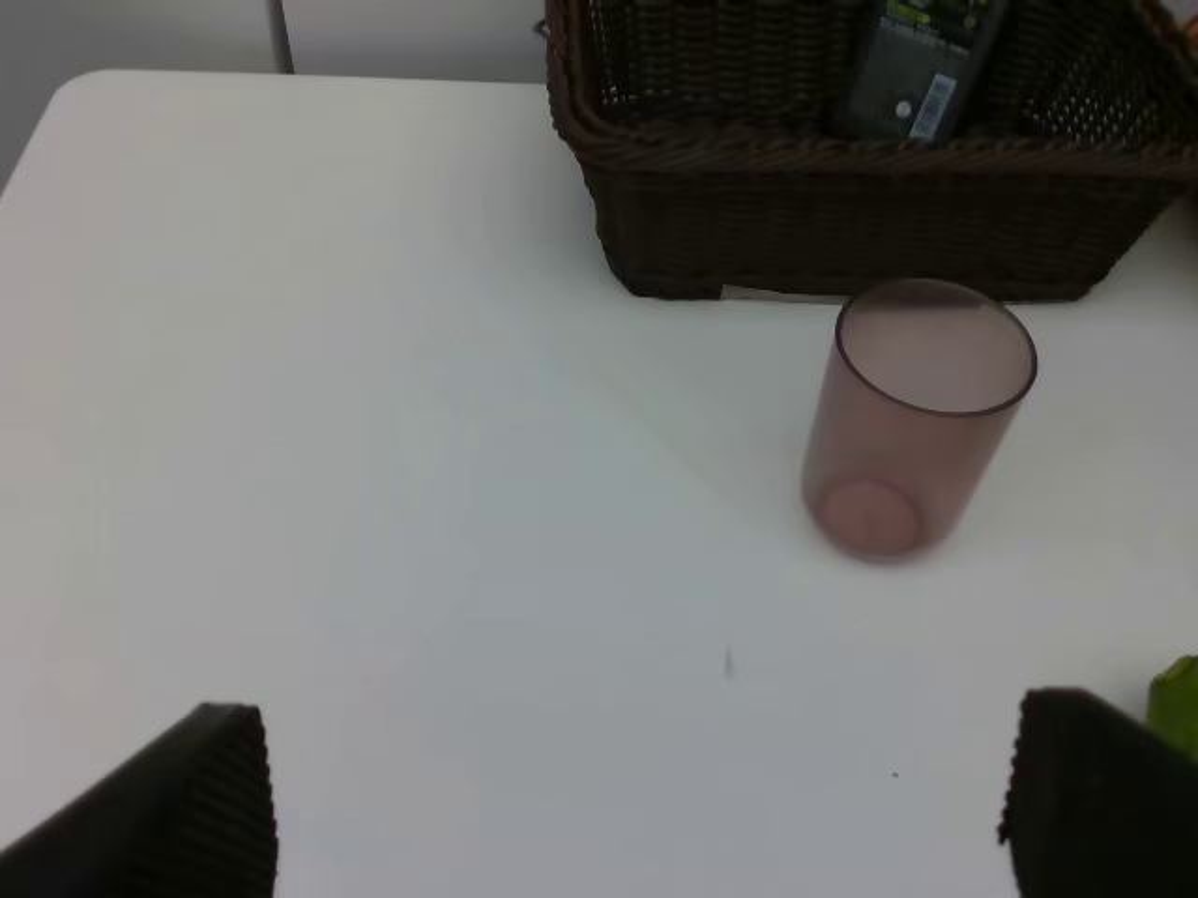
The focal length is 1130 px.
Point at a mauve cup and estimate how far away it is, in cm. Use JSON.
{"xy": [929, 375], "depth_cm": 42.4}
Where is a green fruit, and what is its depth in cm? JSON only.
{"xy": [1163, 706], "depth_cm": 39.1}
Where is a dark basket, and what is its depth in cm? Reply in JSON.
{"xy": [693, 103], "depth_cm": 63.2}
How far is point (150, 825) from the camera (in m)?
0.10
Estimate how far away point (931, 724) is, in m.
0.40
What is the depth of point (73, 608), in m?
0.41
